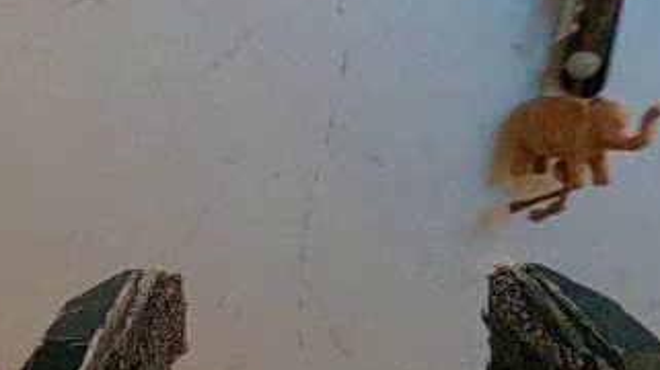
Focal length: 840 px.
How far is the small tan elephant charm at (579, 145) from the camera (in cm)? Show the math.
Physical span ≈ 2.0 cm
Edge pixels: (550, 97), (603, 185)
Span in pixels = √((603 − 550)² + (185 − 97)²) = 103 px
Distance from the camera = focal length × physical span / span in pixels = 840 × 2.0 / 103 = 16.3 cm
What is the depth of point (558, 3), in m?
0.165
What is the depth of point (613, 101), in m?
0.158
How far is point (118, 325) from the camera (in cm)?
9.4
